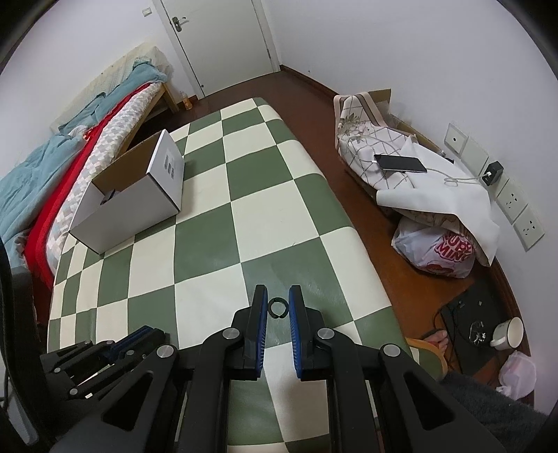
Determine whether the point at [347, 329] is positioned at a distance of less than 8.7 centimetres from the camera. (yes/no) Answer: No.
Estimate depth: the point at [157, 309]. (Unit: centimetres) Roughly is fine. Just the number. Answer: 19
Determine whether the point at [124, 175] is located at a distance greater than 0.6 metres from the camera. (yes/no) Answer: No.
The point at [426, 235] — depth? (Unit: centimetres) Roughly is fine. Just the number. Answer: 47
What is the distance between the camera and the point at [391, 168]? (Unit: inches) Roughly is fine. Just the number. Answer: 20
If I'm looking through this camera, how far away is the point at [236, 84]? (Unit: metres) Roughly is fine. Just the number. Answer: 1.82
